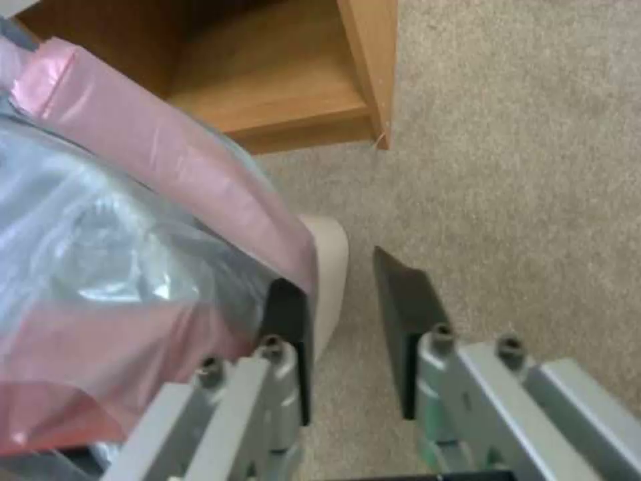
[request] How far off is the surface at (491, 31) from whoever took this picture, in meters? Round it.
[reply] Depth: 0.46 meters.
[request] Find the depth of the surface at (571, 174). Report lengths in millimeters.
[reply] Somewhere near 367 millimeters.
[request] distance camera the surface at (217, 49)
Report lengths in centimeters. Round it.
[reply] Close to 58 centimeters.
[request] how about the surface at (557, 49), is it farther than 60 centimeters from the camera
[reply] No.
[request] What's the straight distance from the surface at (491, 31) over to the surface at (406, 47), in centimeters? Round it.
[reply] My estimate is 12 centimeters.
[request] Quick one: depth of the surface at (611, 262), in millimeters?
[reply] It's about 331 millimeters away.
